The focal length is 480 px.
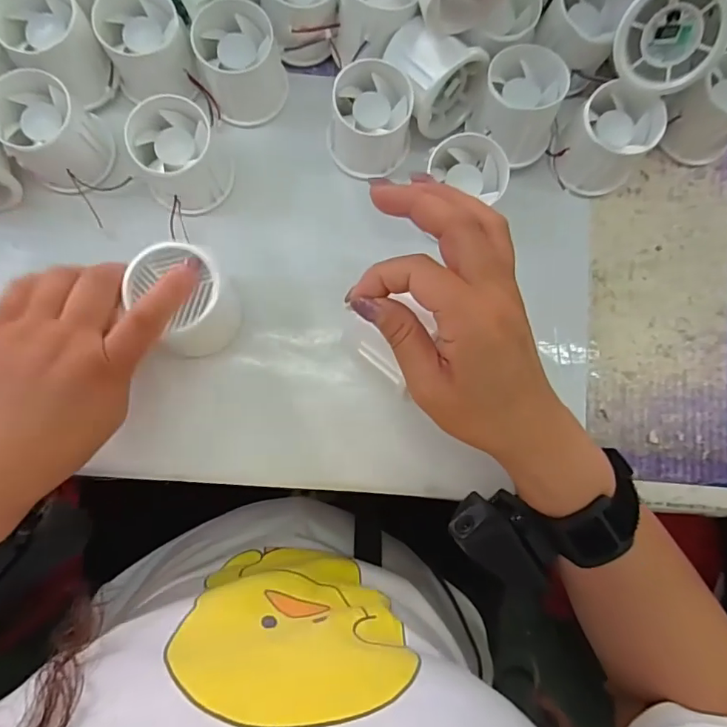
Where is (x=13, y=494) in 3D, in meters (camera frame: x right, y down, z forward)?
(-0.173, 0.065, 0.238)

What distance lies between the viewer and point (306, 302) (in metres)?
0.332

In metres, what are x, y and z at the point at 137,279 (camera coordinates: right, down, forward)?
(-0.132, -0.049, 0.280)

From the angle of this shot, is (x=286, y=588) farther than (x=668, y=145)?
No

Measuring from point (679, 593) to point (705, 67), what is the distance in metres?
0.298

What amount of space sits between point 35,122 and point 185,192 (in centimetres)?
9.6

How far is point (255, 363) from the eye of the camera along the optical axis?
328mm

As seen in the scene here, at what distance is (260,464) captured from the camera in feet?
1.046

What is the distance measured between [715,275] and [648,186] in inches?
3.14

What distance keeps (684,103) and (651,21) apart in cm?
7.0

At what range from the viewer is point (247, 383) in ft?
1.071

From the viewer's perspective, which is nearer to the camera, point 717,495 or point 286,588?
point 286,588

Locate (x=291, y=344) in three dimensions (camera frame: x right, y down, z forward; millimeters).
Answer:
(-50, -13, 331)

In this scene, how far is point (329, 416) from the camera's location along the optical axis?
325 millimetres

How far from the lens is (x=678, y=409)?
1.106 ft

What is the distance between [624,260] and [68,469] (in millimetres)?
380

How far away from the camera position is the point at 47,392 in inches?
9.46

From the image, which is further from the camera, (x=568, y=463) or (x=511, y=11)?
(x=511, y=11)

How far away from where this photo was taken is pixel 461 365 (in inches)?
8.71

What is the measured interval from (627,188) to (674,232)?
0.154 ft

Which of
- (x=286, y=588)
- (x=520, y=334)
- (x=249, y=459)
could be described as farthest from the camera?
(x=249, y=459)

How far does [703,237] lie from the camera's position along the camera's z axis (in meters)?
0.348

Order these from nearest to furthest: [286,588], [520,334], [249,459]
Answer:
[520,334] < [286,588] < [249,459]
